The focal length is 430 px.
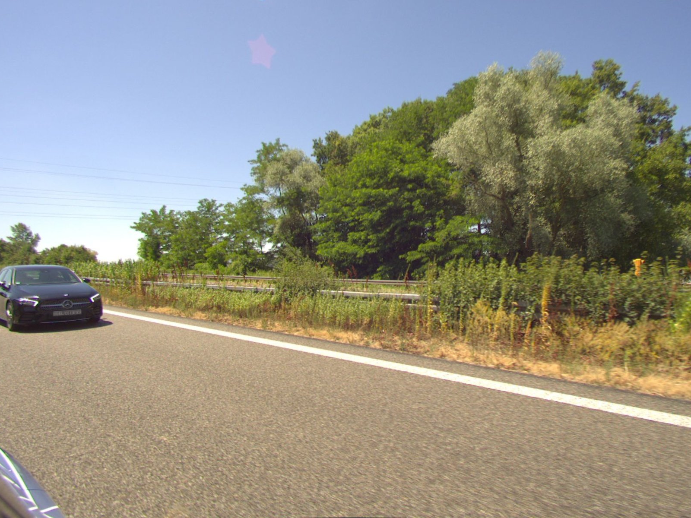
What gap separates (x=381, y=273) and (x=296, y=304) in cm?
2795

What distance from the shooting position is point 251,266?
170ft

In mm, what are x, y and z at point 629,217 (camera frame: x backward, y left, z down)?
(-28625, -19114, -2726)

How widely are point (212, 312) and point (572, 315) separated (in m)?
9.09

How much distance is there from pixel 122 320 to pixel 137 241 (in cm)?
6581

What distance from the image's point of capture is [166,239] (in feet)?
213

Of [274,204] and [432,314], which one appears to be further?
[274,204]

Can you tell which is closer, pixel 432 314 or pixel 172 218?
pixel 432 314

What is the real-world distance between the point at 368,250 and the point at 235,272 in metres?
18.1

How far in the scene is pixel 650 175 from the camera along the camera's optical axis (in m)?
39.3

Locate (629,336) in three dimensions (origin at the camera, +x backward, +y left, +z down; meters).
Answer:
(-5.62, -3.76, 0.99)

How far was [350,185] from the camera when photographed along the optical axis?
1806 inches

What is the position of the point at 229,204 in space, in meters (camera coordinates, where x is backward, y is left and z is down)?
(-59.05, 15.72, -7.15)

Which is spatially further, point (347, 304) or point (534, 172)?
point (534, 172)

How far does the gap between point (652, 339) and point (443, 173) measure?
32.7 metres

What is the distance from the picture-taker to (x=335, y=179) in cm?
4882

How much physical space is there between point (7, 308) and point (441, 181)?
96.3ft

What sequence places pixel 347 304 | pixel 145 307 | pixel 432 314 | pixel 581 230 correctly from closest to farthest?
pixel 432 314
pixel 347 304
pixel 145 307
pixel 581 230

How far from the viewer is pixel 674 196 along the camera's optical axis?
127ft

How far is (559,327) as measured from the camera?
6715 mm

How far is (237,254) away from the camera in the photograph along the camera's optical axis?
54.6 m

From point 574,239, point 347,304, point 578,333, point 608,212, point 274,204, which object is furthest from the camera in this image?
point 274,204

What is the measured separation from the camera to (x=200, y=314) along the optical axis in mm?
11949
